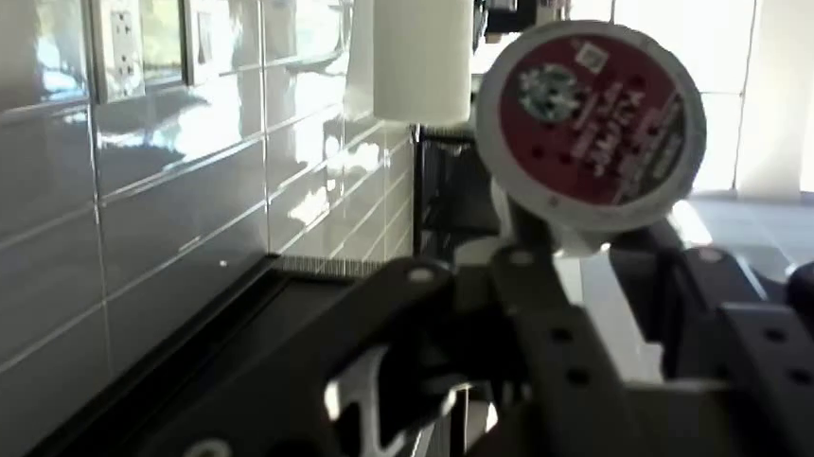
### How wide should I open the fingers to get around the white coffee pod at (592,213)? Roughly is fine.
Approximately 5 centimeters.

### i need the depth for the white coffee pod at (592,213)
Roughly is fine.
Approximately 13 centimeters.

